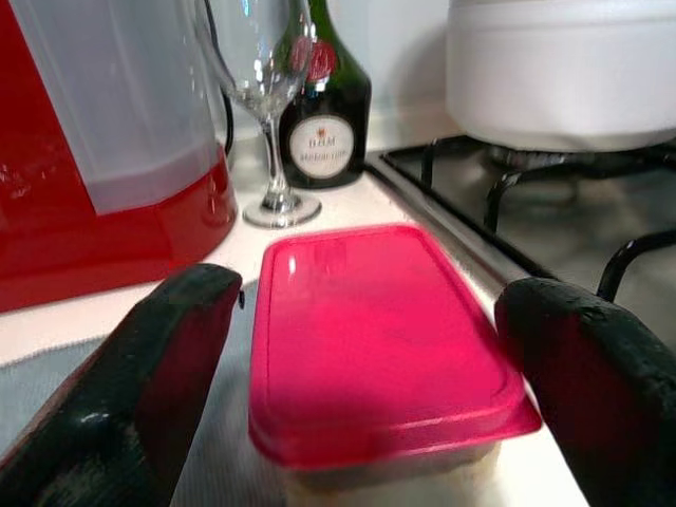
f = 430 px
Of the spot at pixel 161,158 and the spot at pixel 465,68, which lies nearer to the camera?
The spot at pixel 161,158.
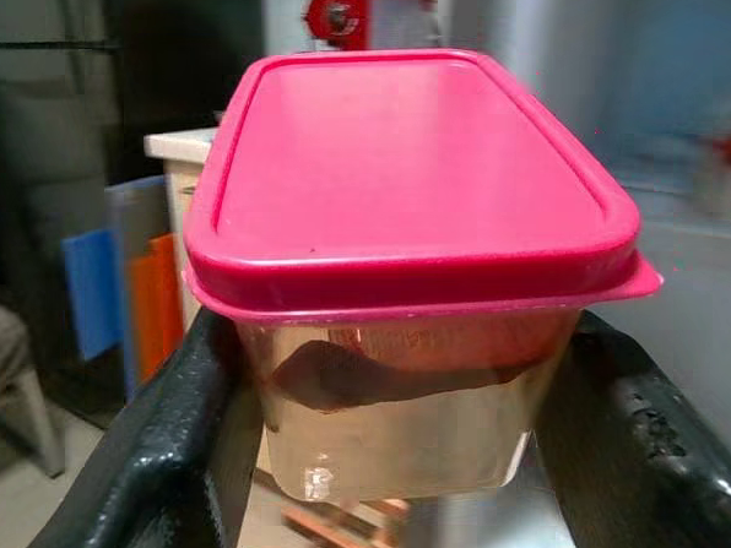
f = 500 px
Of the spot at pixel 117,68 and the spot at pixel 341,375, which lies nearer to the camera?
The spot at pixel 341,375.
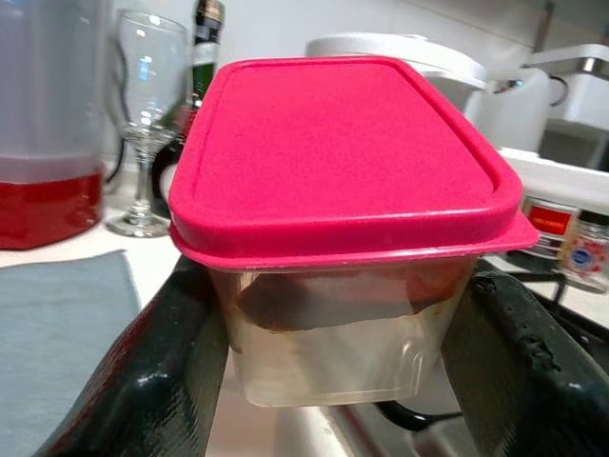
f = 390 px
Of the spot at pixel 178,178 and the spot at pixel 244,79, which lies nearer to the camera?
The spot at pixel 178,178.
